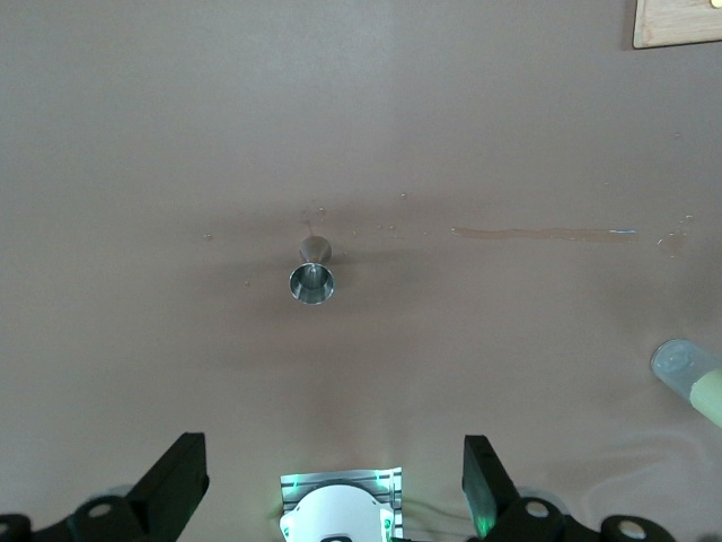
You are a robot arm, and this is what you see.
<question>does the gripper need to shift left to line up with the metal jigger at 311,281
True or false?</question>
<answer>True.</answer>
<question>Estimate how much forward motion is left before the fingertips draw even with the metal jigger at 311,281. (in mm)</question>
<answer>323</answer>
